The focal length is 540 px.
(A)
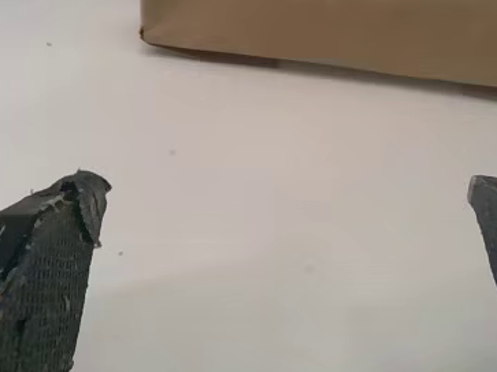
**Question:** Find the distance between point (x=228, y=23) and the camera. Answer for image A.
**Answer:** 21.9 centimeters.

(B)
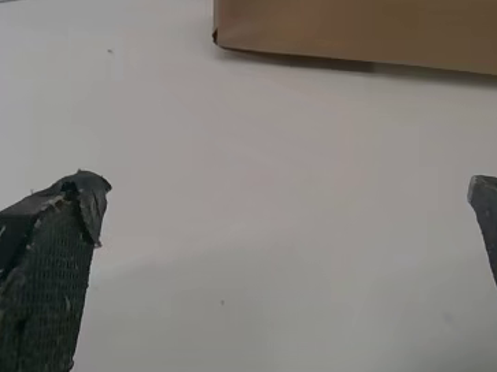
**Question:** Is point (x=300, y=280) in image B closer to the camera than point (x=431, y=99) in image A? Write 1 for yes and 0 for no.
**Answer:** 1

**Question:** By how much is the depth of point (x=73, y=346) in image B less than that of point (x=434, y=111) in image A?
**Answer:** 13.1 centimeters.

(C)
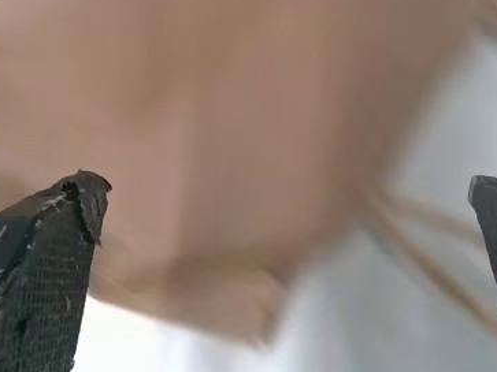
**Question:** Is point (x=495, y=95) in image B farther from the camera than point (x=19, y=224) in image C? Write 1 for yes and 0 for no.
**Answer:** 1

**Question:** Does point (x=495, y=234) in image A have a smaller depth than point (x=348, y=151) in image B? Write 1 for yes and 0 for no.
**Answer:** 1

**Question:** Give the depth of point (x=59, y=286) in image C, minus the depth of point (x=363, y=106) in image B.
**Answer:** -11.6 centimeters.

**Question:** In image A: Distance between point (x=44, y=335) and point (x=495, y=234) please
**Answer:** 7.5 centimeters.

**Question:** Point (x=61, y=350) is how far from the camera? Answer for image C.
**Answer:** 8.2 centimeters.

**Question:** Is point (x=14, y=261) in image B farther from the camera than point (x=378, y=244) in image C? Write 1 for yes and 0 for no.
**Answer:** 0

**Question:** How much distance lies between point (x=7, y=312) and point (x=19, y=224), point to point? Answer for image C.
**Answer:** 1.4 centimeters.

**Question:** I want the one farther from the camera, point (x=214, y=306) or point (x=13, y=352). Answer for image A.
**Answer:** Point (x=214, y=306).

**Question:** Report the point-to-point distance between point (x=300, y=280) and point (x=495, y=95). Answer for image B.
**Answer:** 11.2 centimeters.

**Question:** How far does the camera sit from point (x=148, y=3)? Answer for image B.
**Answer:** 24.9 centimeters.

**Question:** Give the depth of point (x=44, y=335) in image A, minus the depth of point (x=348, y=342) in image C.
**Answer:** -9.3 centimeters.

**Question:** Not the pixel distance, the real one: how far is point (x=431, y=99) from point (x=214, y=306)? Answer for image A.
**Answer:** 13.3 centimeters.

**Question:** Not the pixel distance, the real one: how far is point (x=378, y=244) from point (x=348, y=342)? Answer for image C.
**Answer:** 3.1 centimeters.

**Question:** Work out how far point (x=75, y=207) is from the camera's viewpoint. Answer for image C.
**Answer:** 9.0 centimeters.

